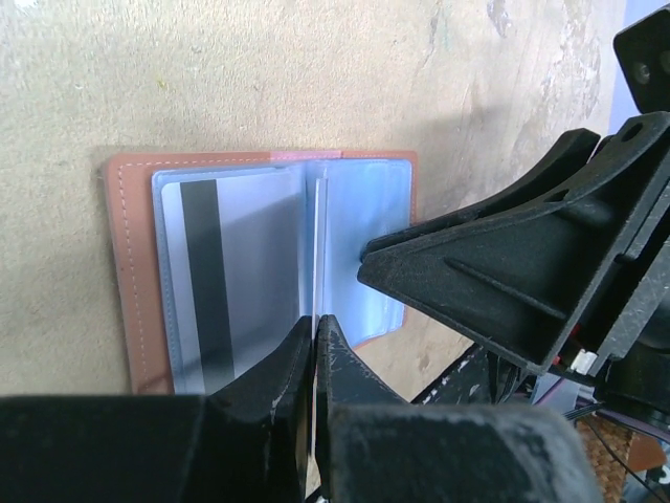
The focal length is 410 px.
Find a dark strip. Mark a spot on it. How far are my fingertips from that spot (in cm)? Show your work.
Where the fingertips would meet: pixel (317, 323), depth: about 14.8 cm
Dark strip: pixel (199, 199), depth: about 13.2 cm
Ahead = object depth - fingertip depth = 13.2 - 14.8 = -1.6 cm
Right of the fingertips: about -3.8 cm
Down from the fingertips: about -4.3 cm
Straight-line distance = sqrt(ahead^2 + right^2 + down^2) = sqrt((-1.6)^2 + (-3.8)^2 + (-4.3)^2) = 6.0 cm
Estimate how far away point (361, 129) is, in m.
0.195
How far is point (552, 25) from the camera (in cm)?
33.8
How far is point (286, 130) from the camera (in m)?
0.164
